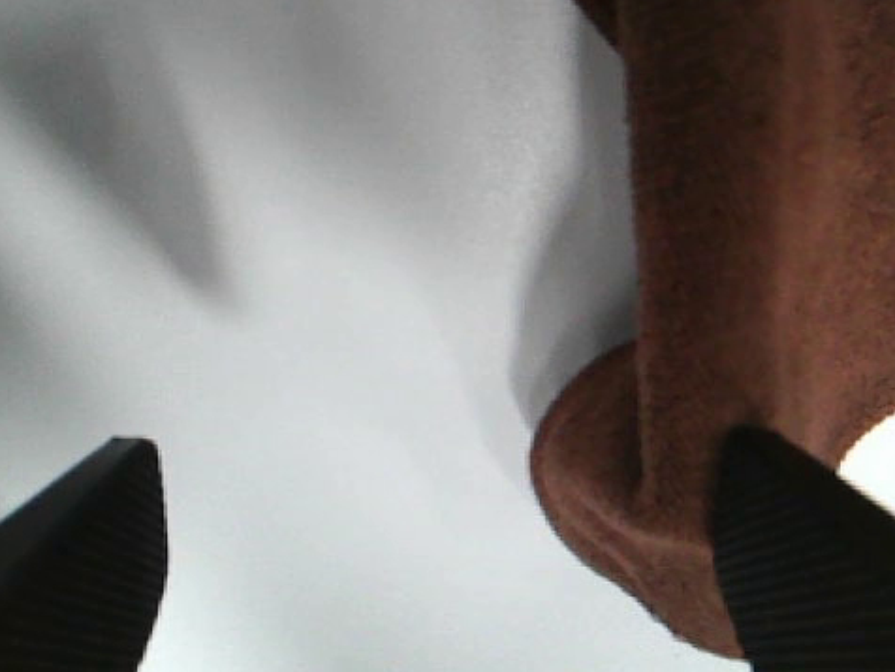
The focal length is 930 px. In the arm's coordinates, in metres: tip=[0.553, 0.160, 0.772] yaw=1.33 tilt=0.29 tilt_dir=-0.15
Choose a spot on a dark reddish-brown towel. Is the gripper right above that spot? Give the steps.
Dark reddish-brown towel: pixel (822, 16)
Spot straight below the gripper: (430, 279)
Gap right in the picture ~ 0.052 m
Gap up in the picture ~ 0.050 m
Picture right, in the arm's axes = (cos(yaw), sin(yaw)) = (cos(1.33), sin(1.33)) = (0.238, 0.971)
Picture up, in the arm's axes = (-sin(yaw), cos(yaw)) = (-0.971, 0.238)
Move = gap right * picture right + gap up * picture up = 0.052 * (0.238, 0.971) + 0.050 * (-0.971, 0.238) = (-0.036, 0.062) m
Target = tip + move = (0.553, 0.160) + (-0.036, 0.062) = (0.517, 0.222) m
Length of the move = sqrt((-0.036)**2 + 0.062**2) = 0.072 m
Lined up (within 0.02 m)? 0.072 >= 0.02, so no
